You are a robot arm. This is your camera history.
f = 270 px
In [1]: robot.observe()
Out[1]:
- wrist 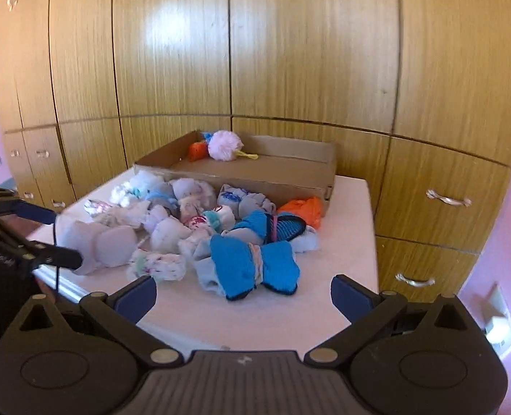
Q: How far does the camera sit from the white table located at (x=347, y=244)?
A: 12 in.
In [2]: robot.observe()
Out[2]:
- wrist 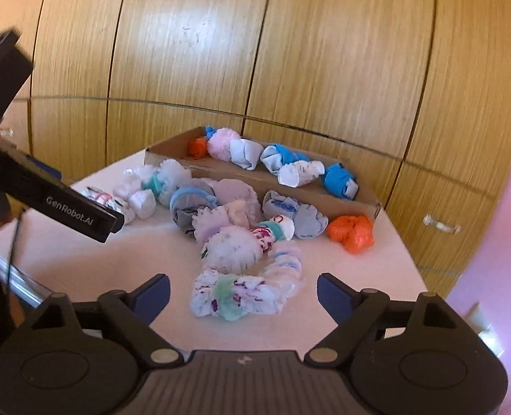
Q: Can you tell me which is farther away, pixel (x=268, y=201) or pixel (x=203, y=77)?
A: Pixel (x=203, y=77).
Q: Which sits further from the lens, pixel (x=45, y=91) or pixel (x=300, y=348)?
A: Pixel (x=45, y=91).
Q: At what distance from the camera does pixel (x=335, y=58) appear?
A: 17 in.
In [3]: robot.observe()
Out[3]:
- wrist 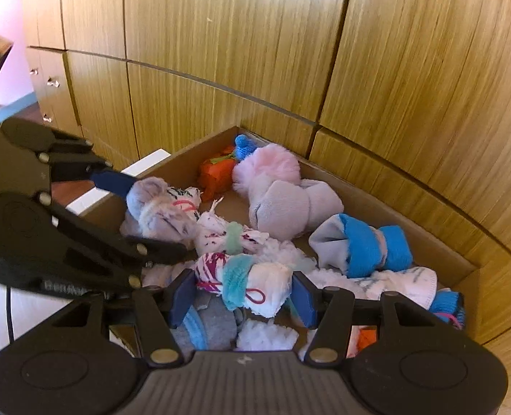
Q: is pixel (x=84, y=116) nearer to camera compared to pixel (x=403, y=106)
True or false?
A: False.
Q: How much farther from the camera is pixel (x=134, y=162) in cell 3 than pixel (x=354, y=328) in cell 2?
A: 18 in.
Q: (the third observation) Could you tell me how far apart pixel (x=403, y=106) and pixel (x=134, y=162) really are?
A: 20 in.
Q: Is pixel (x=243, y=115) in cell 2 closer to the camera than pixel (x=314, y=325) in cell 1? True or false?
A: False.
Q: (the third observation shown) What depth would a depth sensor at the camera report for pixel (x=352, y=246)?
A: 8 in.
